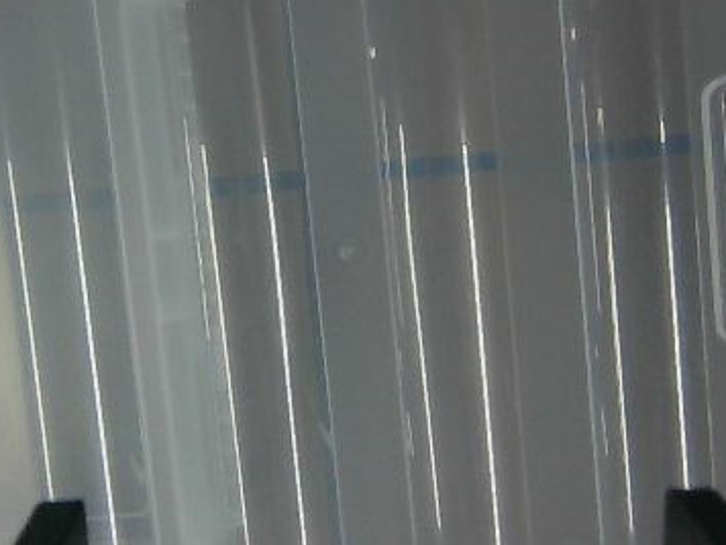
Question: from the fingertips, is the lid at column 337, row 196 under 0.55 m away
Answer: yes

